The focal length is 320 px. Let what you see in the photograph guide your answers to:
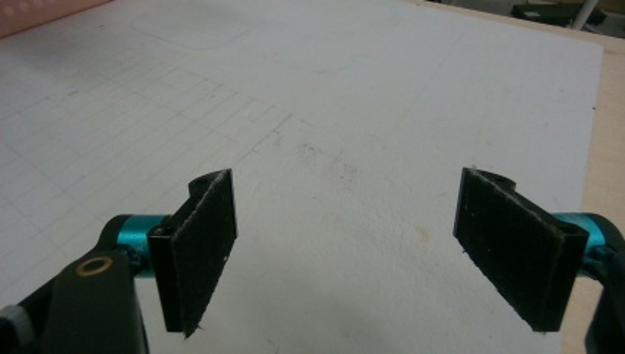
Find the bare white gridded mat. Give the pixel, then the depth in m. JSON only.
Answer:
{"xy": [325, 126], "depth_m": 0.241}

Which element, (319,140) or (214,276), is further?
(319,140)

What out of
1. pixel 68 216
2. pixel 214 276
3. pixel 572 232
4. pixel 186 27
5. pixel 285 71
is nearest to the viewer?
pixel 572 232

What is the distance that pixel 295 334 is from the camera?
0.145m

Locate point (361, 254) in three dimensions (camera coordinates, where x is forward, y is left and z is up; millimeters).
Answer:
(170, -26, -41)

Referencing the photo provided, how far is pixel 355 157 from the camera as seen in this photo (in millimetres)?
219

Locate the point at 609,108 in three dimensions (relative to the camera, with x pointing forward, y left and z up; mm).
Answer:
(281, -263, 60)

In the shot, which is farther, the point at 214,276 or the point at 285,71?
the point at 285,71

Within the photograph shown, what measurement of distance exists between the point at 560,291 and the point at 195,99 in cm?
26.7

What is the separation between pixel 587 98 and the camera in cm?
26.0

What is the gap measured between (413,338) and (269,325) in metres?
0.066

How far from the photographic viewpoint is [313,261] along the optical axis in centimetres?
16.8

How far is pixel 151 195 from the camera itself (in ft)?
0.659

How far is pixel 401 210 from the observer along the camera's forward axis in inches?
7.45

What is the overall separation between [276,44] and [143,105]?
14.4 centimetres

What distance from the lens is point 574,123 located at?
239mm

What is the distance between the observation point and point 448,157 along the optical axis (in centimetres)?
21.7

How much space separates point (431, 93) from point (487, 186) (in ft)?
0.658
